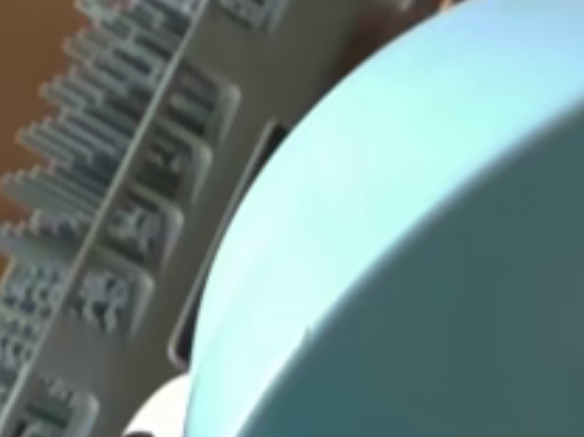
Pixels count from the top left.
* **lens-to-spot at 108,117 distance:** 27.1 in
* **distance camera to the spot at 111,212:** 19.0 in
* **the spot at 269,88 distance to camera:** 20.7 in
